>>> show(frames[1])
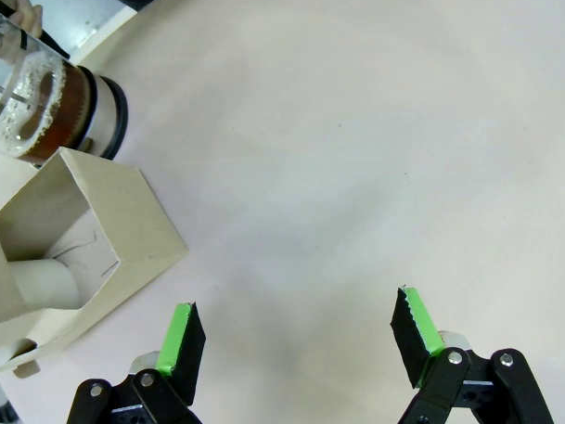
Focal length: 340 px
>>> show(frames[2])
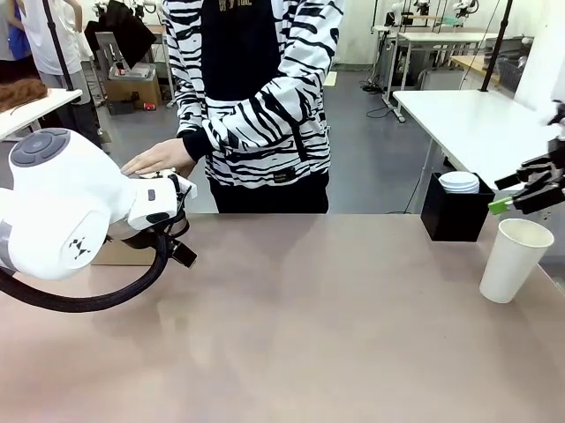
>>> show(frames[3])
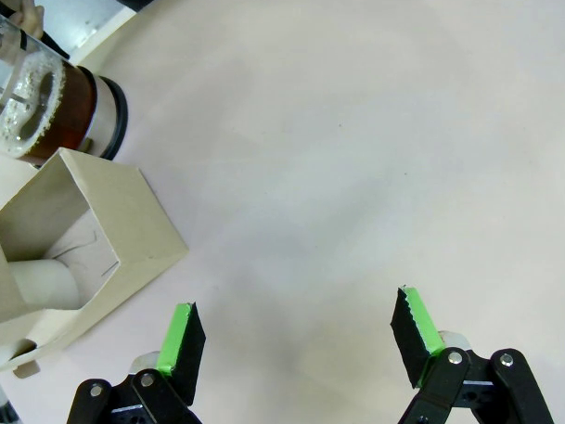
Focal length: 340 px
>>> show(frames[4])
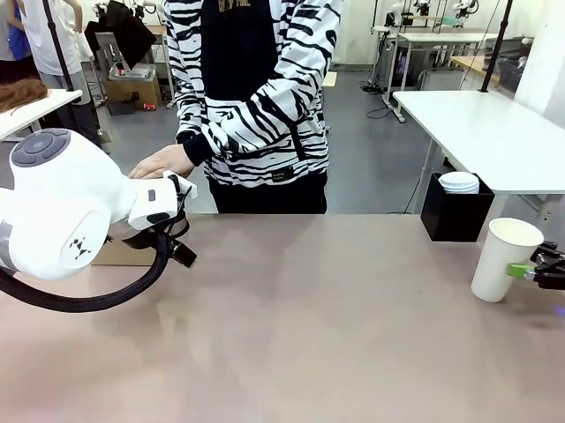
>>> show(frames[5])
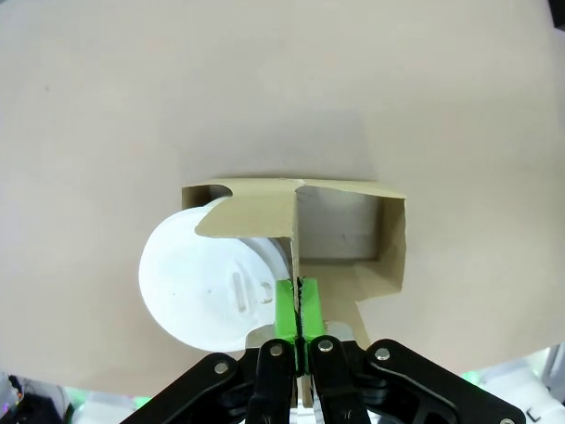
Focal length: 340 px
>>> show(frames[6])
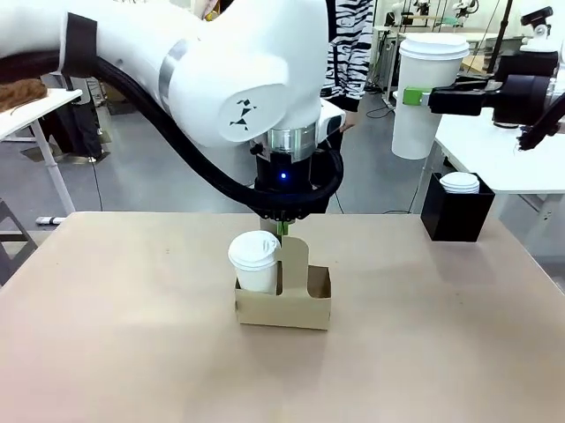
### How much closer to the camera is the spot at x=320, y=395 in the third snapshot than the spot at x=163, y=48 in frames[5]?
98 mm

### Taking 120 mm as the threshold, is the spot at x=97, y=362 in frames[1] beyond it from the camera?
Yes

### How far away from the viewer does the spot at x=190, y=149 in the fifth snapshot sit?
About 342 mm

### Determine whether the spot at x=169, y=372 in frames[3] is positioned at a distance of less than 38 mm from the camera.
No

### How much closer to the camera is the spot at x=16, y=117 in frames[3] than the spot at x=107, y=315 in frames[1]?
89 mm

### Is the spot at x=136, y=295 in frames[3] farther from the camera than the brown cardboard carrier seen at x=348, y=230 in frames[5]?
No

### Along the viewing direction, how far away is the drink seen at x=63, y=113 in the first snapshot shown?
About 202 mm

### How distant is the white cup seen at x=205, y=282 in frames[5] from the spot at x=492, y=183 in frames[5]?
About 339 mm

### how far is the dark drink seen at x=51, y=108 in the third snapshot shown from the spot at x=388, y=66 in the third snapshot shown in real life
About 255 mm

